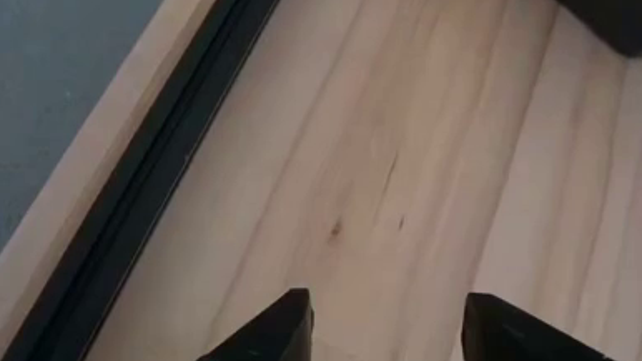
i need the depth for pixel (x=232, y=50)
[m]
Close to 0.226 m.

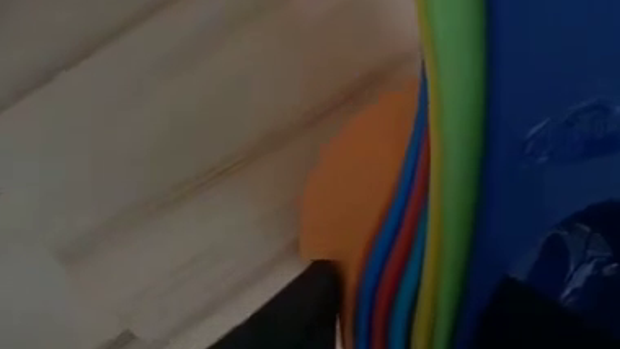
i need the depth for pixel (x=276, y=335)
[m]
Close to 0.070 m.

